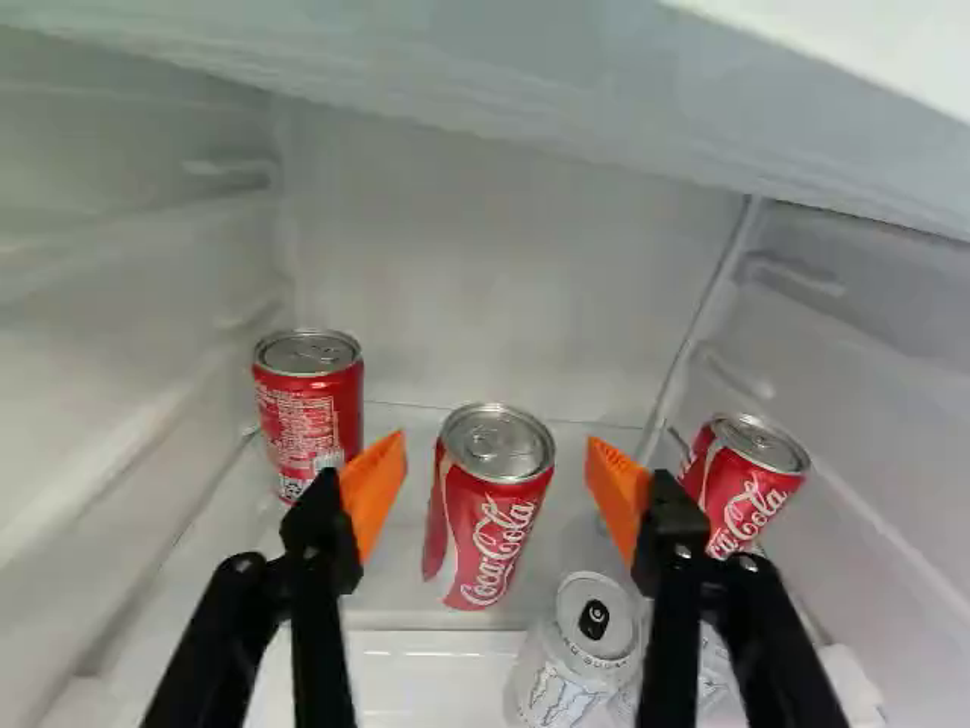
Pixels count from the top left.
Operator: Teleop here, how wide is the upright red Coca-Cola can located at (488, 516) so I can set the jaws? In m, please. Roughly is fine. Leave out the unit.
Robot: 0.05
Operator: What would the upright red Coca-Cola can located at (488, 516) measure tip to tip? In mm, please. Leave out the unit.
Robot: 112
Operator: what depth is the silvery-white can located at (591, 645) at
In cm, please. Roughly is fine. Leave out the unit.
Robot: 21
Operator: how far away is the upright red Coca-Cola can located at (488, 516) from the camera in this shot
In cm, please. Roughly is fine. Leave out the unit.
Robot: 16
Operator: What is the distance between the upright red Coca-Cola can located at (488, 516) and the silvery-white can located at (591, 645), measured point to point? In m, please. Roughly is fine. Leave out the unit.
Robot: 0.12
